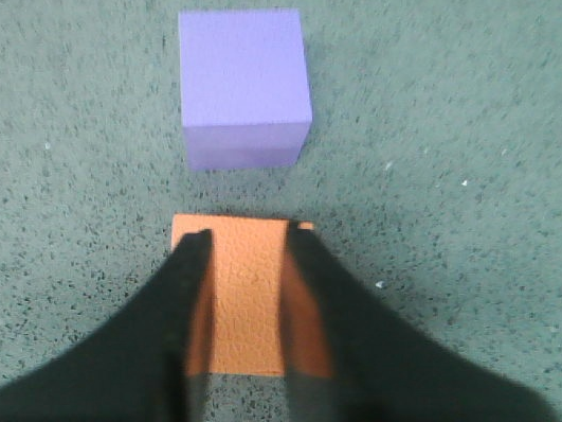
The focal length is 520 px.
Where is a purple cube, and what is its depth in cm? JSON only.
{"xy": [245, 92], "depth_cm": 24.1}
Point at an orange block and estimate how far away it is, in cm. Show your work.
Location: (248, 244)
Edge pixels: (226, 372), (230, 216)
Apparent span = √((230 − 226)² + (372 − 216)²) = 156 px
Real span ≈ 6.1 cm
Depth = focal length × real span ÷ apparent span = 520 × 6.1 ÷ 156 = 20.3 cm
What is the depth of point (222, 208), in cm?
28.1
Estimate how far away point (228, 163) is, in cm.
28.0
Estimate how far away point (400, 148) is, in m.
0.300
